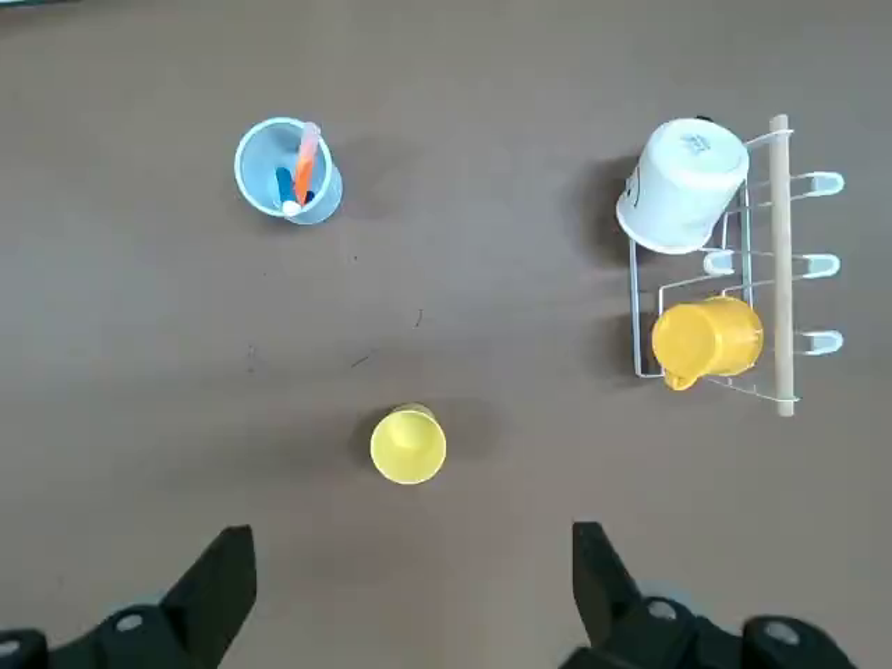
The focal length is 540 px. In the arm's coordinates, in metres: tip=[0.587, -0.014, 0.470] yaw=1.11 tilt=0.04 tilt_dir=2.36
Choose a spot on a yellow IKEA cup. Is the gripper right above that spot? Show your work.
Yellow IKEA cup: pixel (714, 335)
Where the gripper would land: (437, 352)
Gap right in the picture ≈ 0.238 m
Gap up in the picture ≈ 0.030 m
Picture right, in the arm's axes = (cos(yaw), sin(yaw)) = (cos(1.11), sin(1.11)) = (0.445, 0.896)
Picture up, in the arm's axes = (-sin(yaw), cos(yaw)) = (-0.896, 0.445)
Move = gap right × picture right + gap up × picture up = 0.238 × (0.445, 0.896) + 0.030 × (-0.896, 0.445) = (0.079, 0.227) m
New position = tip + move = (0.587, -0.014) + (0.079, 0.227) = (0.666, 0.213) m
Length of the move = √(0.079² + 0.227²) = 0.240 m
Lined up (within 0.02 m)? 0.240 ≥ 0.02, so no
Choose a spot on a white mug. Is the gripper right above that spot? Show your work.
White mug: pixel (691, 167)
Where the gripper would land: (437, 352)
Gap right in the picture ≈ 0.215 m
Gap up in the picture ≈ 0.169 m
Picture right, in the arm's axes = (cos(yaw), sin(yaw)) = (cos(1.11), sin(1.11)) = (0.445, 0.896)
Picture up, in the arm's axes = (-sin(yaw), cos(yaw)) = (-0.896, 0.445)
Move = gap right × picture right + gap up × picture up = 0.215 × (0.445, 0.896) + 0.169 × (-0.896, 0.445) = (-0.056, 0.268) m
New position = tip + move = (0.587, -0.014) + (-0.056, 0.268) = (0.531, 0.254) m
Length of the move = √((-0.056)² + 0.268²) = 0.274 m
Lined up (within 0.02 m)? 0.274 ≥ 0.02, so no
